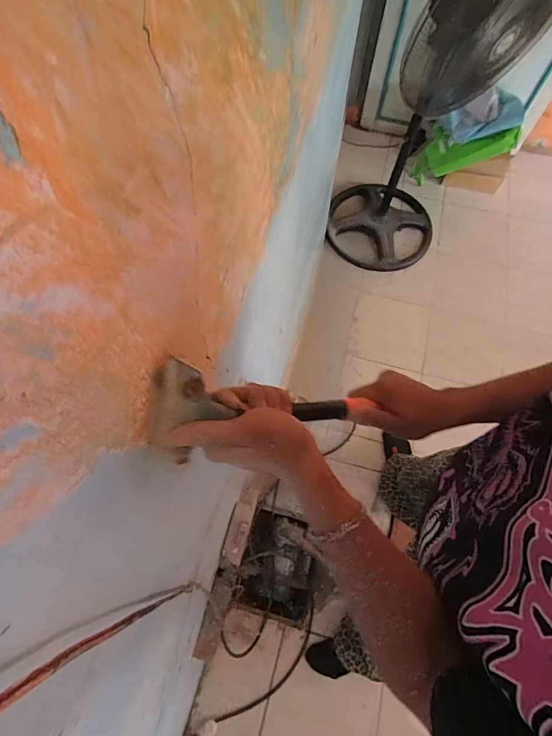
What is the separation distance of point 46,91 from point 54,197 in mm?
32

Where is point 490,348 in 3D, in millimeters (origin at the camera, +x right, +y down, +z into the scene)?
(925, -89, 1652)

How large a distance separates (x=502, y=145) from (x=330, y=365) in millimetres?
1240

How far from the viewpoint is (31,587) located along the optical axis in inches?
8.07

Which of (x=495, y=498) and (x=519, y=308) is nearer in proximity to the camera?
(x=495, y=498)

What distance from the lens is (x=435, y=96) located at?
1.247 m

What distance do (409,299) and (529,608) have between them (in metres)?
1.626

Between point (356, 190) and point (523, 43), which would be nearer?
point (523, 43)

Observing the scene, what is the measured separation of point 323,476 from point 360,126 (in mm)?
2362

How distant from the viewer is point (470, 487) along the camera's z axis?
1.376 feet

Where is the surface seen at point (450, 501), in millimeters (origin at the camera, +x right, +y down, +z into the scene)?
(206, 155, 459)

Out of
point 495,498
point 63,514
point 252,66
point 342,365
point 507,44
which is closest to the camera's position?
point 63,514

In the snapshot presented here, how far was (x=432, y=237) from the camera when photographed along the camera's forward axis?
1830 mm

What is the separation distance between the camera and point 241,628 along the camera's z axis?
3.939 ft

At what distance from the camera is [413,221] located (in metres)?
1.829

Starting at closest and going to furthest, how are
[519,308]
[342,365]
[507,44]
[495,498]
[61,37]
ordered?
[61,37]
[495,498]
[507,44]
[342,365]
[519,308]

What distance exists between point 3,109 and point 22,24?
2.4cm

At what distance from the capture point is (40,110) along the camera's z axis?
0.397 feet

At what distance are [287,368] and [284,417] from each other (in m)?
1.170

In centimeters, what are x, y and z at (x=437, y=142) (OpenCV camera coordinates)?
(73.0, -102.0, 170.5)

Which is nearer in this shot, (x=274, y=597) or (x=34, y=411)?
(x=34, y=411)

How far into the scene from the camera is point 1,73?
106 mm

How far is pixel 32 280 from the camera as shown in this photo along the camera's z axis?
139 mm
